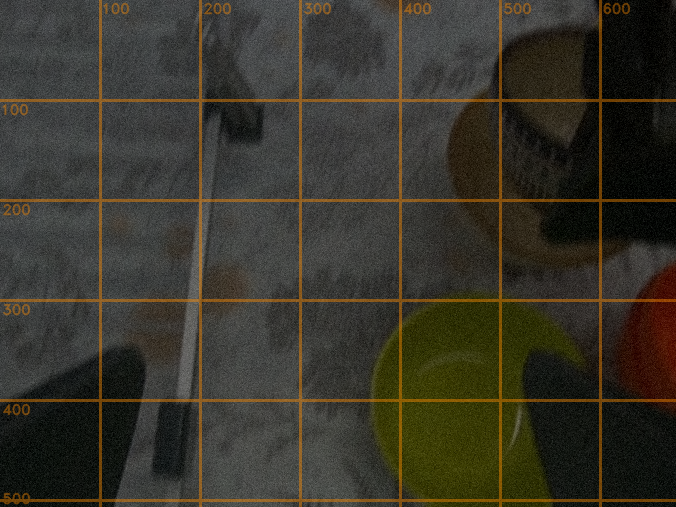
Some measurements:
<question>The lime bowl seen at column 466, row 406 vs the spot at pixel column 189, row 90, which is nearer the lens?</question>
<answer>The lime bowl seen at column 466, row 406</answer>
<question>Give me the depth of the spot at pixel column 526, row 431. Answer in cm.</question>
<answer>~35.4 cm</answer>
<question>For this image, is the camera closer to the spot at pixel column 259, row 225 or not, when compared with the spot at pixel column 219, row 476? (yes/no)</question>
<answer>No</answer>
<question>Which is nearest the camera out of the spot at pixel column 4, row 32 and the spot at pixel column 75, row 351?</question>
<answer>The spot at pixel column 75, row 351</answer>
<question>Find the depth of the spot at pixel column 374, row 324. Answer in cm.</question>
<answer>~37.8 cm</answer>
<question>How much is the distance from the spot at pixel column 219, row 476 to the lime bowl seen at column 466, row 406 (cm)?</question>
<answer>~13.9 cm</answer>
